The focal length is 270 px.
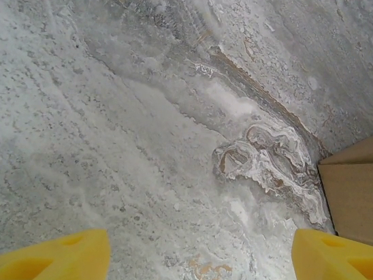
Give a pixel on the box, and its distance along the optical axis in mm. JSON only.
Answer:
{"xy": [370, 198], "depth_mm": 155}

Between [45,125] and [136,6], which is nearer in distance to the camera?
[45,125]

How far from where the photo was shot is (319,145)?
0.193 m

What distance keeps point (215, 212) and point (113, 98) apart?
79 millimetres

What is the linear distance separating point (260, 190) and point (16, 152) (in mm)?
128

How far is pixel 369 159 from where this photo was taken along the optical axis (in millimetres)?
154

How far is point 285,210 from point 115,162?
0.112 metres

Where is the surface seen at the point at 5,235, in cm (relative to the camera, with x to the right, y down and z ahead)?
(-6.8, 3.6, 10.2)

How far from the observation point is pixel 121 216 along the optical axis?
0.122 m

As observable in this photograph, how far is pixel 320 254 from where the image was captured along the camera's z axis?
71 mm

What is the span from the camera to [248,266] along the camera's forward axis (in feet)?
0.493

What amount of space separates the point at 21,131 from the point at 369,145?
8.16 inches

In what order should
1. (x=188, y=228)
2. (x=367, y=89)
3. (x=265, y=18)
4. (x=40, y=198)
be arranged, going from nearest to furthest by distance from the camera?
(x=40, y=198)
(x=188, y=228)
(x=265, y=18)
(x=367, y=89)

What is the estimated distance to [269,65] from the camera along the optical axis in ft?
0.588

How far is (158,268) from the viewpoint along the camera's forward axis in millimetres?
127

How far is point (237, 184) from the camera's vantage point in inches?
6.08

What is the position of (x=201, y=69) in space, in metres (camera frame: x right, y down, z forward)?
(0.009, -0.040, 0.153)

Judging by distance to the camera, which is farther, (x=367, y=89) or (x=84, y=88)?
(x=367, y=89)
